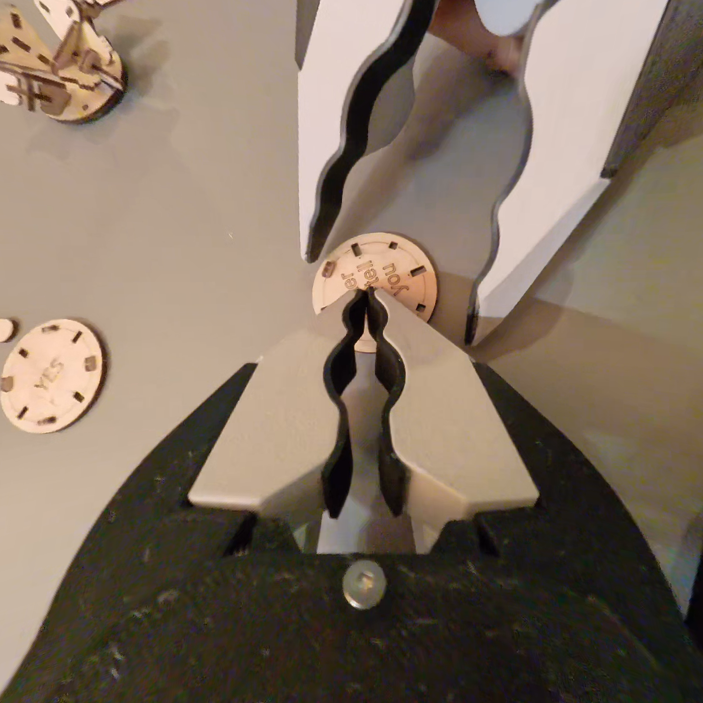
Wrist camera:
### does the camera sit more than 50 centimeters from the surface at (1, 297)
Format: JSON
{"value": false}

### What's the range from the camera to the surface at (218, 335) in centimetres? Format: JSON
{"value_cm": 17}

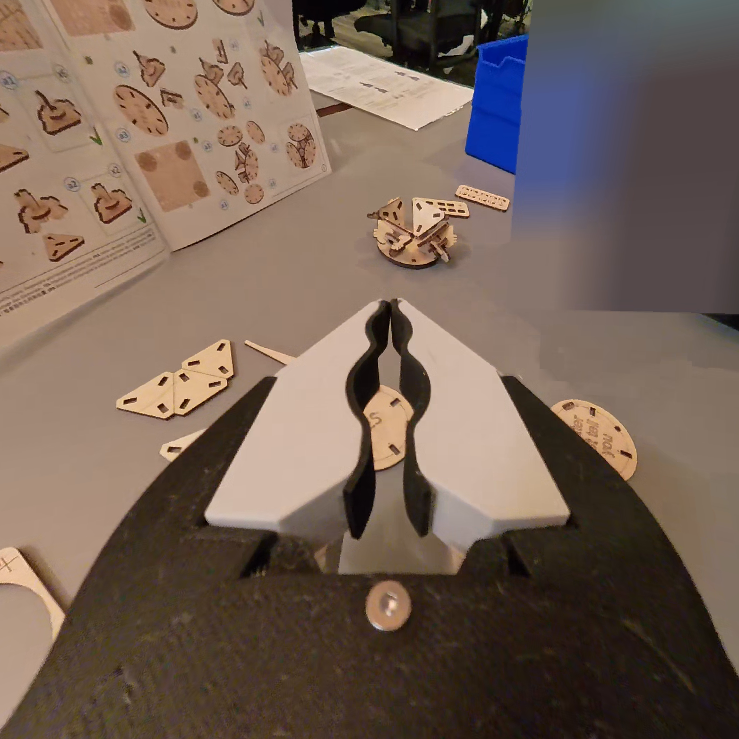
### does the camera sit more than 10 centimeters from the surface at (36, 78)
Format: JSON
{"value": true}

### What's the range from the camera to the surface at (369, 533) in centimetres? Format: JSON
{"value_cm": 18}

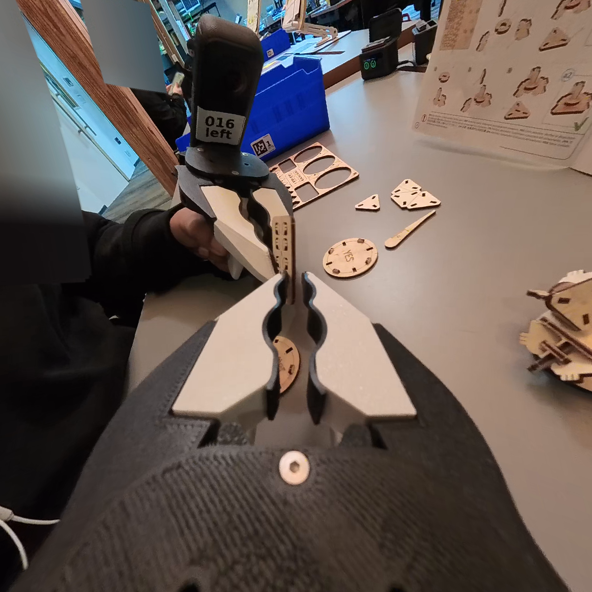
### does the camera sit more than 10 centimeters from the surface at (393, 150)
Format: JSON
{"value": true}

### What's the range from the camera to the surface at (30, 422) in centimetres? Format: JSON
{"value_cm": 19}

